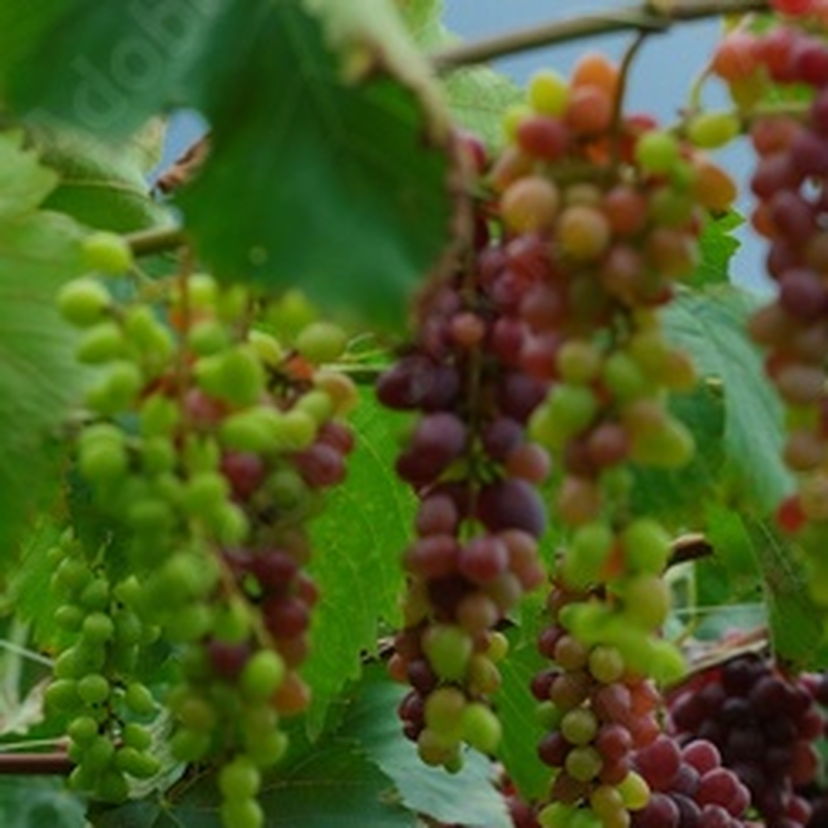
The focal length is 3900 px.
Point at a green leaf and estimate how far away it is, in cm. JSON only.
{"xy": [358, 557], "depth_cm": 132.0}
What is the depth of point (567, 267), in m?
0.987
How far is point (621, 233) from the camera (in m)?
0.985
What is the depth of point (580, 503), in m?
0.987
